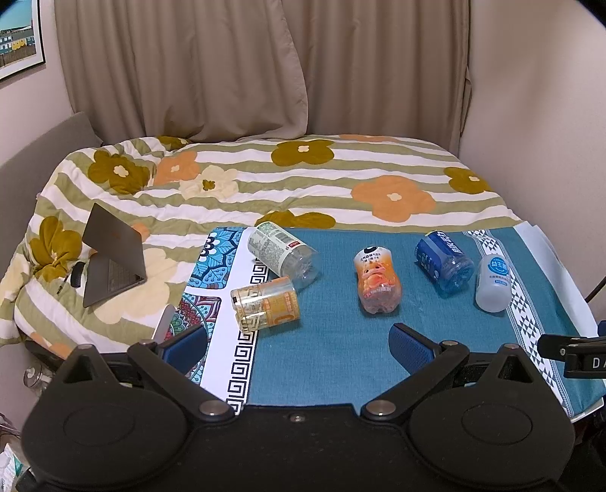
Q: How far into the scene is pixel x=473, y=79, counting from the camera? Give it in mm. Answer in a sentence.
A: The camera is 1000 mm from pixel x=473, y=79.
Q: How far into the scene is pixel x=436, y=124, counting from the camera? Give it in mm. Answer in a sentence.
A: The camera is 1332 mm from pixel x=436, y=124.
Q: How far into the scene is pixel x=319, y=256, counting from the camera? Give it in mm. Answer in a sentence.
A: The camera is 471 mm from pixel x=319, y=256.
